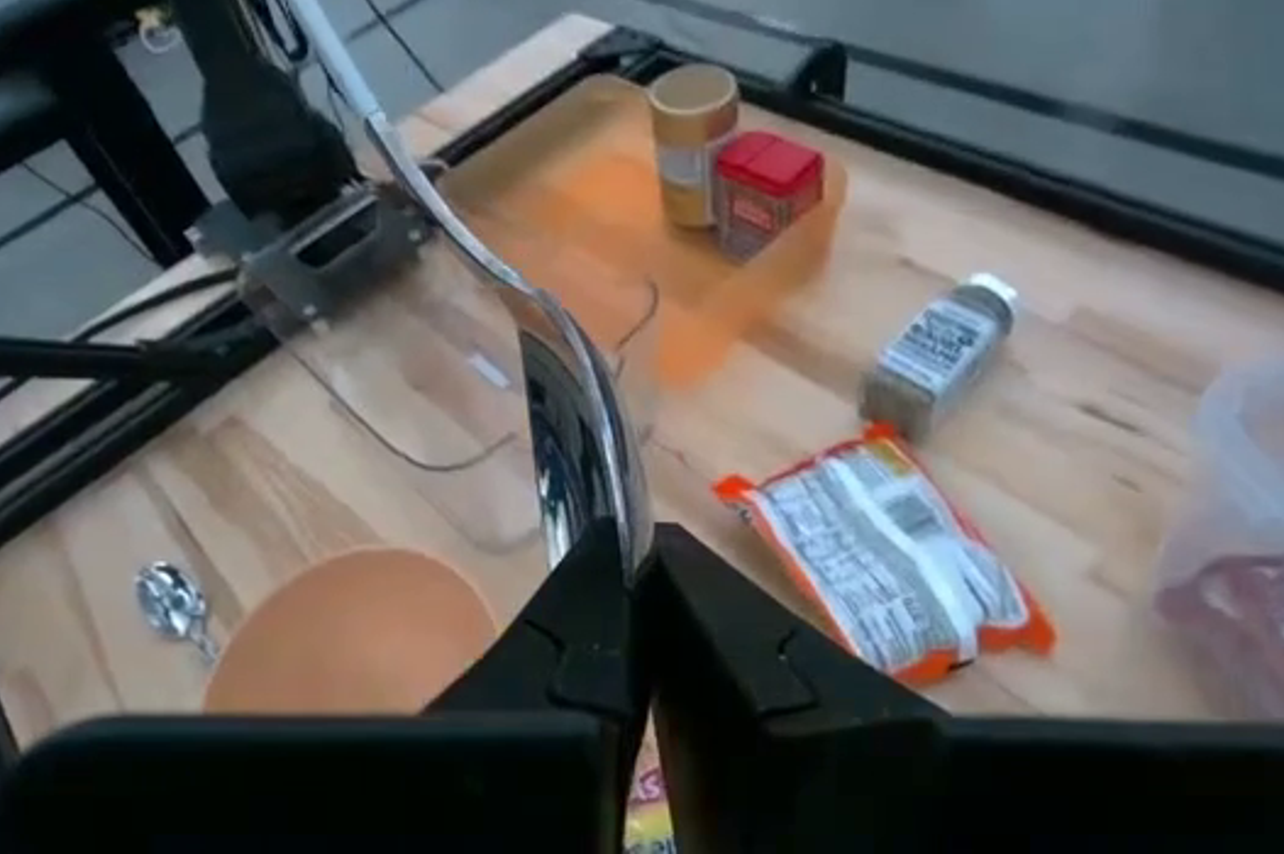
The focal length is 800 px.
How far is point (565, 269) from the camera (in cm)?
62.1
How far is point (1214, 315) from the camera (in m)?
0.484
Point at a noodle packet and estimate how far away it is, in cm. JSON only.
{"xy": [921, 601], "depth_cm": 37.5}
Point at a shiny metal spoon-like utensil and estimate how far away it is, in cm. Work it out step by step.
Pixel: (174, 606)
Endpoints: (154, 565), (195, 648)
Apparent size = sqrt((195 - 154)^2 + (648 - 565)^2) = 93 px
Physical size ≈ 6.0 cm
Depth = focal length * physical size / apparent size = 800 * 6.0 / 93 = 51.6 cm
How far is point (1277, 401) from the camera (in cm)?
29.1
